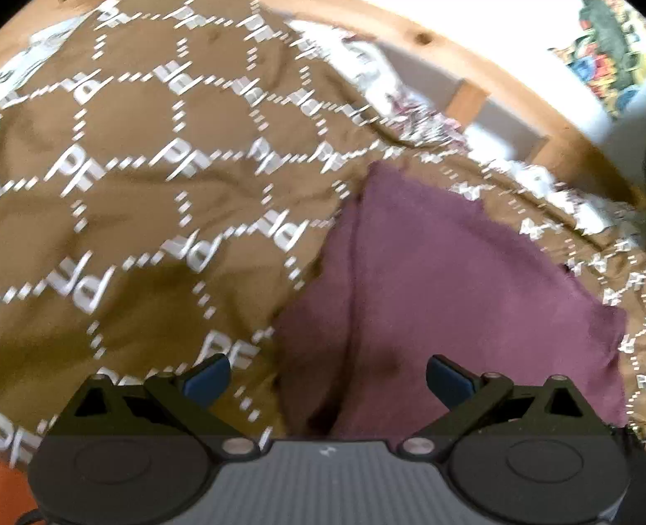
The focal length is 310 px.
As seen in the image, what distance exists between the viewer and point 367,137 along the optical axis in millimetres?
303

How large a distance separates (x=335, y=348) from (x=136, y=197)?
0.148 meters

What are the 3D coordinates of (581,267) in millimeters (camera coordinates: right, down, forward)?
(344, 0, 303)

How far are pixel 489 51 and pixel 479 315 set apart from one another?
428 millimetres

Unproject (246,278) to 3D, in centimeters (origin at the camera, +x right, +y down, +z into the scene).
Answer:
(-4.8, 1.0, 19.1)

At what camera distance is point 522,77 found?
0.369 metres

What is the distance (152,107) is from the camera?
165 millimetres

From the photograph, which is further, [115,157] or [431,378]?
[115,157]

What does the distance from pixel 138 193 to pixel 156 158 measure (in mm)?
26

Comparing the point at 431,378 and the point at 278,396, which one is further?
the point at 278,396

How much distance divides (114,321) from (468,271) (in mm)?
270

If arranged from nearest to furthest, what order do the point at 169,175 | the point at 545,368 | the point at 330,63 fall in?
1. the point at 169,175
2. the point at 545,368
3. the point at 330,63

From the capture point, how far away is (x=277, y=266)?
0.205 m

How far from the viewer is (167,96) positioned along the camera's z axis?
172 mm

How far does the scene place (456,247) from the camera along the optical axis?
10.23 inches

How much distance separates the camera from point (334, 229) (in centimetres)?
23.3

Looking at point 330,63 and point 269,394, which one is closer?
point 269,394

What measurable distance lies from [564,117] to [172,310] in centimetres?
58.4

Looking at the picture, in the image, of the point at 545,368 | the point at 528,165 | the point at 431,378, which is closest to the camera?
the point at 431,378

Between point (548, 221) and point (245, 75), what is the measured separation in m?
0.380

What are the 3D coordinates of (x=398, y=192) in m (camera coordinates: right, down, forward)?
(0.065, -0.060, 0.255)

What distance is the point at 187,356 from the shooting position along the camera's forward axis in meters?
0.154

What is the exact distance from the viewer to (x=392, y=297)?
218mm
